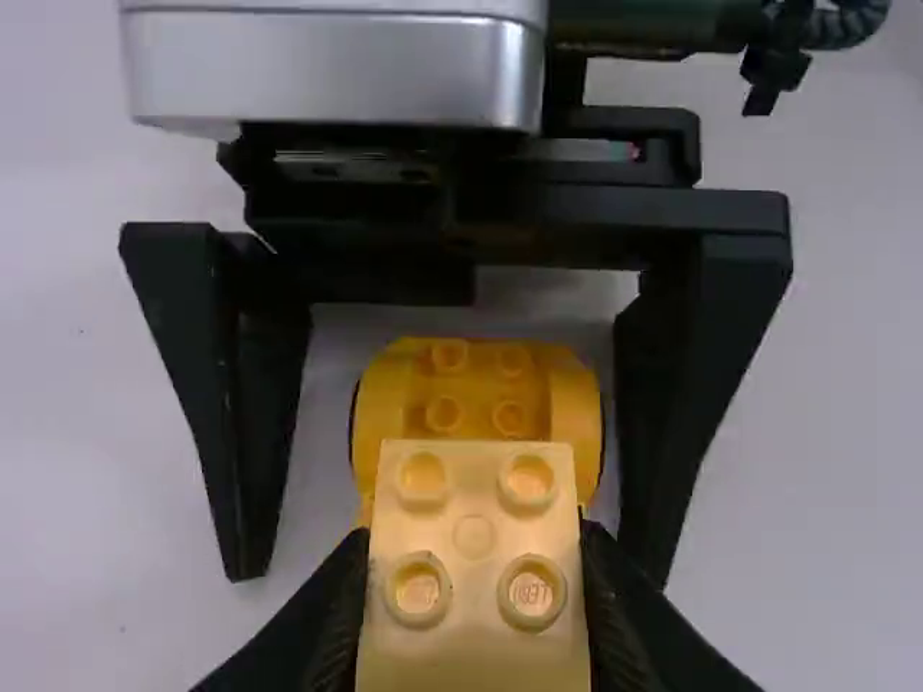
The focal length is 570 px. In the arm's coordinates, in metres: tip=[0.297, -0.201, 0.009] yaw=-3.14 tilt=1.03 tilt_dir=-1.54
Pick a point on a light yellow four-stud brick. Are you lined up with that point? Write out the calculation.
Light yellow four-stud brick: at (475, 584)
Spot straight below the gripper: (476, 555)
Error right in the picture ≈ 0.000 m
Error up in the picture ≈ -0.007 m
Picture right, in the arm's axes = (cos(yaw), sin(yaw)) = (cos(-3.14), sin(-3.14)) = (-1.000, -0.002)
Picture up, in the arm's axes = (-sin(yaw), cos(yaw)) = (0.002, -1.000)
Move = error right × picture right + error up × picture up = 0.000 × (-1.000, -0.002) + (-0.007) × (0.002, -1.000) = (0.000, 0.007) m
Target = tip + move = (0.297, -0.201) + (0.000, 0.007) = (0.297, -0.194) m
Distance to move = √(0.000² + 0.007²) = 0.007 m
Lined up (within 0.02 m)? 0.007 < 0.02, so yes
